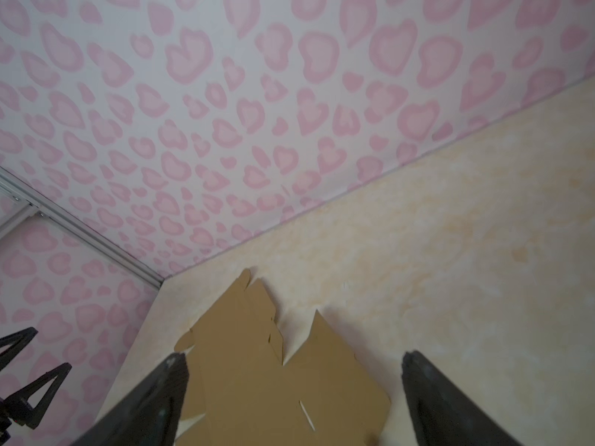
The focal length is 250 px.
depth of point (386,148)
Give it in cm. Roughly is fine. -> 52 cm
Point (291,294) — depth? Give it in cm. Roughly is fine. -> 46 cm
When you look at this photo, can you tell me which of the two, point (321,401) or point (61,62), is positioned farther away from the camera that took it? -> point (61,62)
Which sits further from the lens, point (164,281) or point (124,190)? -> point (164,281)
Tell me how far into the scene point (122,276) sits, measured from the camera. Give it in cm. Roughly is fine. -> 80 cm
